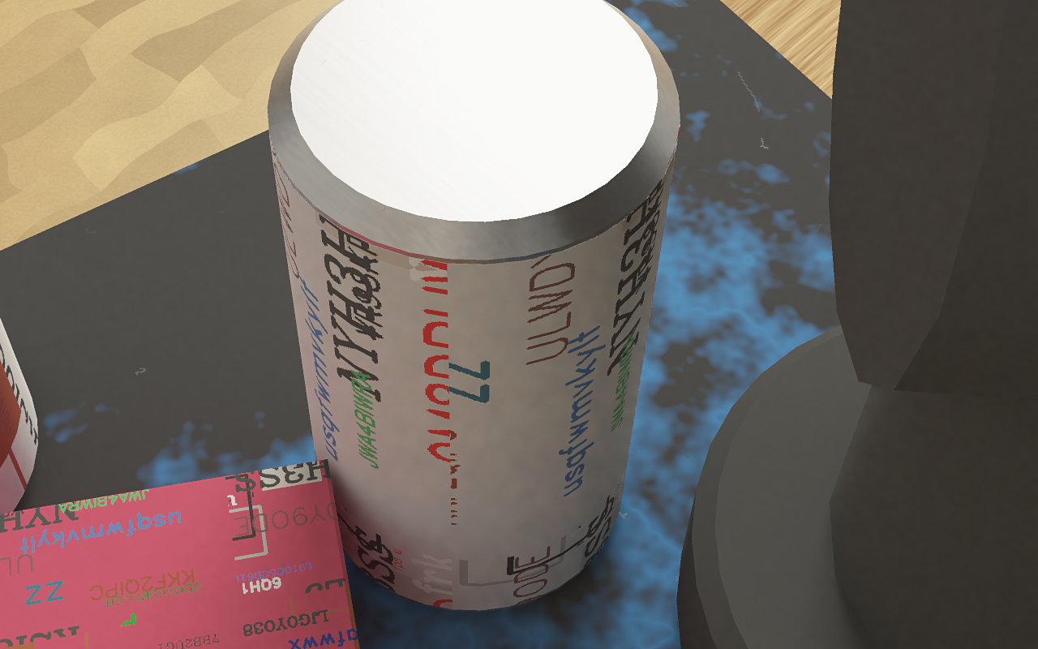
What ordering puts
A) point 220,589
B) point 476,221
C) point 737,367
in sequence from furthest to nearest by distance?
1. point 737,367
2. point 220,589
3. point 476,221

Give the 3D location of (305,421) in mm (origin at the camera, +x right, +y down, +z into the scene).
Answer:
(-49, 22, 350)

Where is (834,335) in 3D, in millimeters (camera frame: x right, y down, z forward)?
(67, 2, 326)

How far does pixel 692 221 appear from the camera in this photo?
390mm

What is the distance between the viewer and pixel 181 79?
41.6 centimetres

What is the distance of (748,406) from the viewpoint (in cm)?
31.4

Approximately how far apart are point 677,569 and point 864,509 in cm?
6.9

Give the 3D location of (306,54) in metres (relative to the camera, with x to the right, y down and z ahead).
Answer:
(-0.034, -0.043, 0.247)

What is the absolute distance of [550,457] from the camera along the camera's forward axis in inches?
10.90

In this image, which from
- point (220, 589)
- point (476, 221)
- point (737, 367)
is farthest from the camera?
point (737, 367)

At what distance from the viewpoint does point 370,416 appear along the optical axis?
0.270m

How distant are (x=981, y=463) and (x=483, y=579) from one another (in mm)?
113

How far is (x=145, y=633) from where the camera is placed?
0.274m

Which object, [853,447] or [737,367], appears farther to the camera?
[737,367]

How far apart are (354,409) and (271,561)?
0.035 meters

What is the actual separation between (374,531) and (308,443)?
0.162 ft

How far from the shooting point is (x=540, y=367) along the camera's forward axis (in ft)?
0.829

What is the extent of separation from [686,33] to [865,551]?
199 millimetres

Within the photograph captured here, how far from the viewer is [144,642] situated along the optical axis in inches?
10.77

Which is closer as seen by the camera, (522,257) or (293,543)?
(522,257)

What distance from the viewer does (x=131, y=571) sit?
11.09 inches

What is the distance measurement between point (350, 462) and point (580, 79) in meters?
0.088
